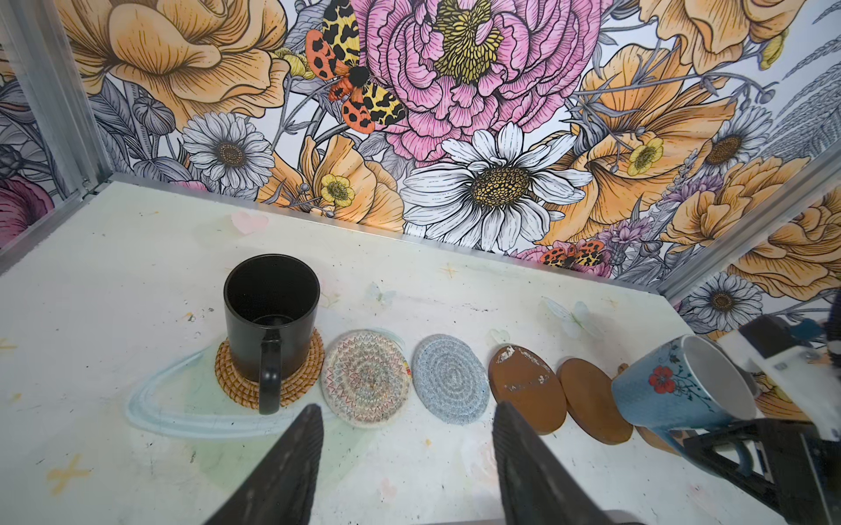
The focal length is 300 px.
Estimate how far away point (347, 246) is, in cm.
48.9
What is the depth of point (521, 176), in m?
0.527
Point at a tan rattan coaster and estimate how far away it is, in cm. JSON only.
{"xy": [296, 390], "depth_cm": 30.8}
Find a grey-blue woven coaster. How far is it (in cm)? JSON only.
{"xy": [450, 379], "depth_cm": 37.3}
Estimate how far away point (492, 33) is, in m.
0.389
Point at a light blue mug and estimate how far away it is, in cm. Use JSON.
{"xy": [673, 390], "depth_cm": 29.9}
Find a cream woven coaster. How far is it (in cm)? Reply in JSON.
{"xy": [366, 377], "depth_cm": 34.0}
